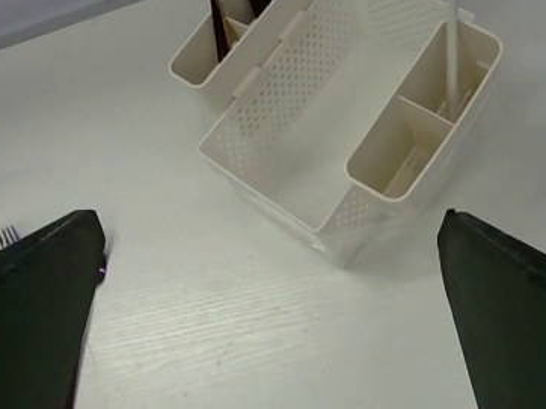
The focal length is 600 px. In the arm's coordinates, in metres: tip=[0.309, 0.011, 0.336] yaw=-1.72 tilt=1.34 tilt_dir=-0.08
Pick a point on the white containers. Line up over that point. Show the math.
White containers: pixel (287, 106)
Spot straight below the gripper: (398, 372)
Error right in the picture ≈ -0.072 m
Error up in the picture ≈ 0.217 m
Picture right, in the arm's axes = (cos(yaw), sin(yaw)) = (cos(-1.72), sin(-1.72)) = (-0.149, -0.989)
Picture up, in the arm's axes = (-sin(yaw), cos(yaw)) = (0.989, -0.149)
Move = error right · picture right + error up · picture up = -0.072 · (-0.149, -0.989) + 0.217 · (0.989, -0.149) = (0.225, 0.039) m
Target = tip + move = (0.309, 0.011) + (0.225, 0.039) = (0.534, 0.050) m
Distance to move = √(0.225² + 0.039²) = 0.228 m
Lined up before the move (within 0.02 m)? 0.228 ≥ 0.02, so no
